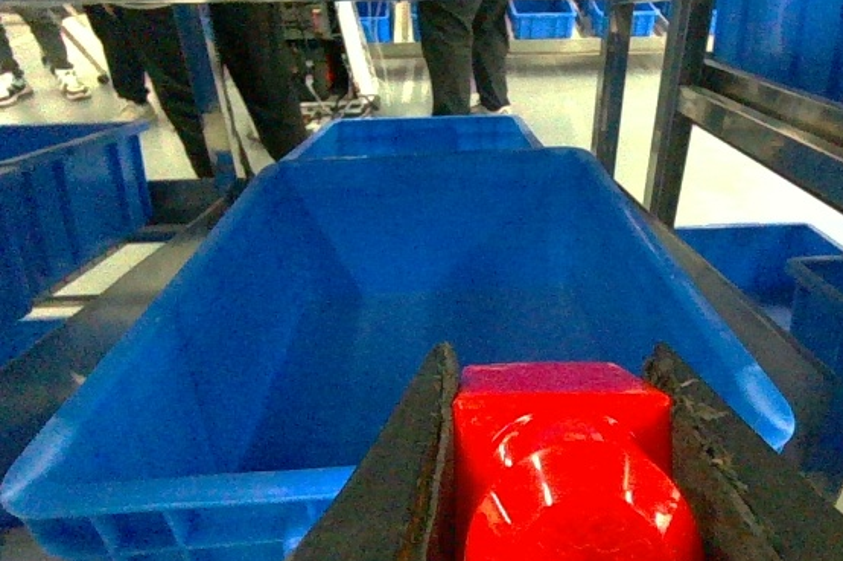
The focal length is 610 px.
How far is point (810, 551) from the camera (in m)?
0.062
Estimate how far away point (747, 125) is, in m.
0.821
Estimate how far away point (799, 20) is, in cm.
78.8
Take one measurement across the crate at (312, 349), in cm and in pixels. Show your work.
True size: about 35.4 cm
Edge pixels: (55, 415), (673, 257)
Apparent size = sqrt((673 - 55)^2 + (415 - 257)^2) = 638 px
